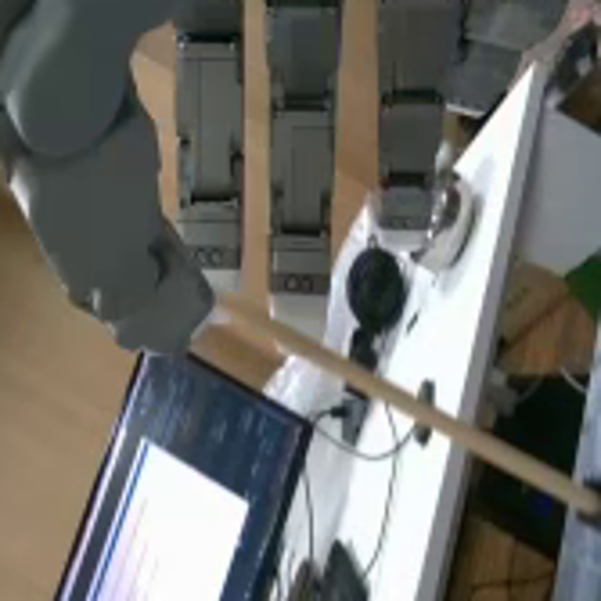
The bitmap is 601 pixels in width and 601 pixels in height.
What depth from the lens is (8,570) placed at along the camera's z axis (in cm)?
221.4

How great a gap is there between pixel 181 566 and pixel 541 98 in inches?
29.54

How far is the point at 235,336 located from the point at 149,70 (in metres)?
1.18

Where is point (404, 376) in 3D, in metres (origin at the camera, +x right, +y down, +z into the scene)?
(0.151, 0.083, 0.734)

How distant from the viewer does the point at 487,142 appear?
711 millimetres

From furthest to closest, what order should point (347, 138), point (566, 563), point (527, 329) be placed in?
point (347, 138)
point (527, 329)
point (566, 563)

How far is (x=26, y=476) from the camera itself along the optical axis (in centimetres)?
228.5

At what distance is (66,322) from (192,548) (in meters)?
1.91

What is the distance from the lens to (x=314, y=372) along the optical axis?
0.91 metres

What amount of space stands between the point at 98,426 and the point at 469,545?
1.71 metres

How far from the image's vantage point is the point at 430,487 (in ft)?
1.75

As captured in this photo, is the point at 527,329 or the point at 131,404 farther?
the point at 527,329

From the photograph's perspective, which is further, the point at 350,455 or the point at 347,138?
the point at 347,138

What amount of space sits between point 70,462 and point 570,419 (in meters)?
2.23

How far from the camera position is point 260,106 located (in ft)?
9.33

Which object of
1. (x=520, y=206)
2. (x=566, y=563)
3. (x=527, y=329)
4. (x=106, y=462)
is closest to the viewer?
(x=566, y=563)

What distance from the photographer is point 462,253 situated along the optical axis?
2.187 feet

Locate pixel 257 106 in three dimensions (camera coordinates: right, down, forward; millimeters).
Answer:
(-253, -851, 2841)

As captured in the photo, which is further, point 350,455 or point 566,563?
point 350,455

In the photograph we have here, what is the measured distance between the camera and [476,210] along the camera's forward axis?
666 millimetres

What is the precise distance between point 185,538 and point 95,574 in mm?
162

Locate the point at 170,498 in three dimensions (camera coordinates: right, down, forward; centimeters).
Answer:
(-22.2, 25.5, 83.3)

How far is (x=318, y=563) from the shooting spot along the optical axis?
2.770 feet
